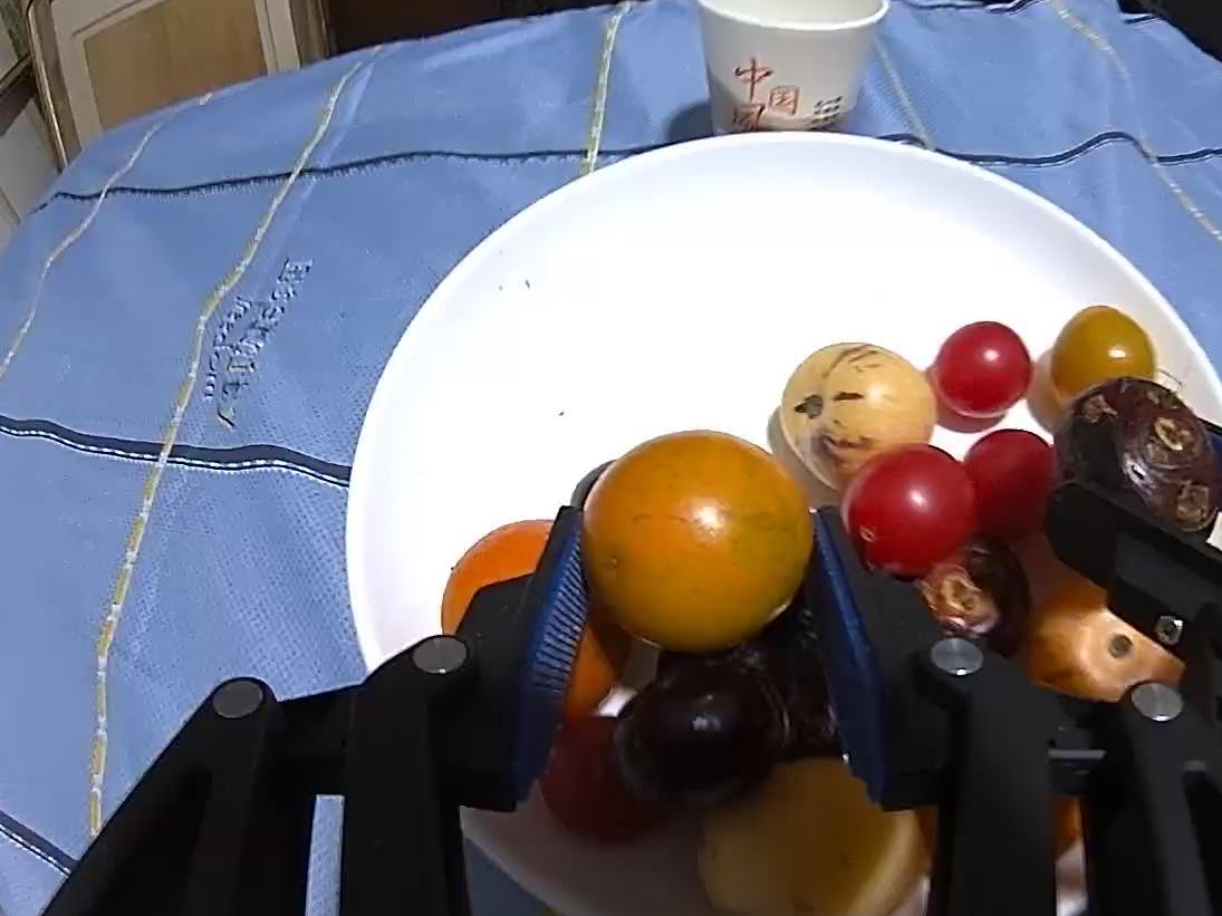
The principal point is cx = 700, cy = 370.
<question>position of the paper cup wrt camera, x forward, y left, z up, units cm?</question>
<answer>(20.6, -3.1, 10.9)</answer>
